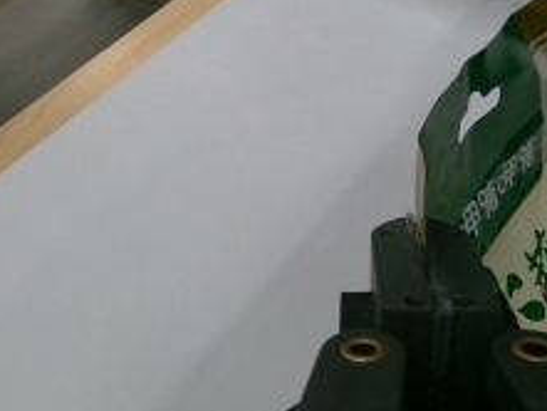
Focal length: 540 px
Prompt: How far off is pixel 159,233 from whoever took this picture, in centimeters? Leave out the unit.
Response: 31.7

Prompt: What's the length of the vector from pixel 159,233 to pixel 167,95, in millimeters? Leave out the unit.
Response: 131

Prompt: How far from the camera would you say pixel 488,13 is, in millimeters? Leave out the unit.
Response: 368

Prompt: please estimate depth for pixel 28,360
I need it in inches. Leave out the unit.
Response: 11.3

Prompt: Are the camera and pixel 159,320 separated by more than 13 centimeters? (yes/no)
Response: Yes

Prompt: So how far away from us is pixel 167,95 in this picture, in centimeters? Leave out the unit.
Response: 40.6

